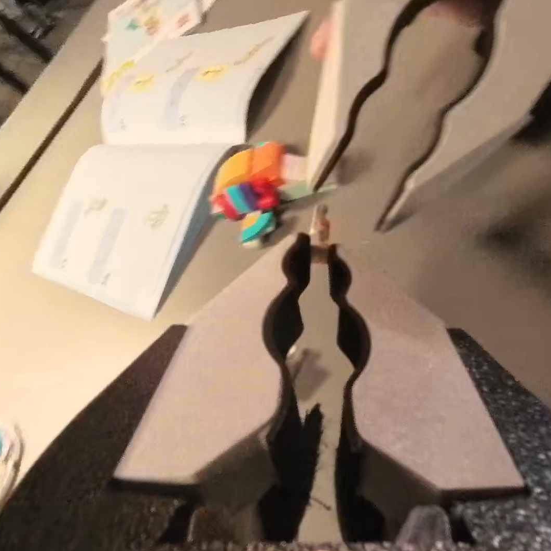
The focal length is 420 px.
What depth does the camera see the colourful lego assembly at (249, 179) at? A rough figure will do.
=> 22 cm.
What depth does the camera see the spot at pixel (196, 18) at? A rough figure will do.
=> 40 cm.
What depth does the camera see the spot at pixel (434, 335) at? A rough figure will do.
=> 9 cm.
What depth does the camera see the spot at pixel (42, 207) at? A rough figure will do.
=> 41 cm.
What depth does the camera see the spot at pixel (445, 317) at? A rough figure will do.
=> 16 cm.
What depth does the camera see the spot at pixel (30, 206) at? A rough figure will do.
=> 42 cm.
